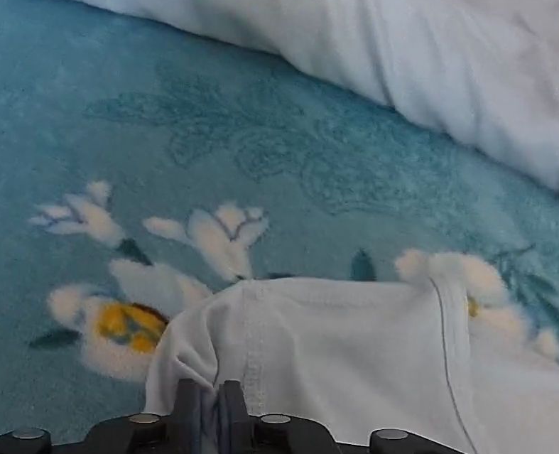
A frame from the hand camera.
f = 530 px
<question>which is nearer, point (104, 207) or point (45, 67)
Use a full sentence.</question>
<answer>Of point (104, 207) and point (45, 67), nearest the camera position is point (104, 207).</answer>
<question>From where this photo was taken, how far away is point (377, 133)? A rough figure will do. Use a full sentence.</question>
<answer>From the viewpoint of this photo, point (377, 133) is 0.28 m away.</answer>
<question>Tell me how far into the scene point (243, 410) sits, measured from the camera. A rough figure will do. Use a full sentence.</question>
<answer>The camera sees point (243, 410) at a depth of 0.12 m.</answer>
<question>what is distance of point (557, 374) to the camera
A rough figure will do. Use a full sentence.</question>
<answer>The estimated depth of point (557, 374) from the camera is 0.22 m.</answer>
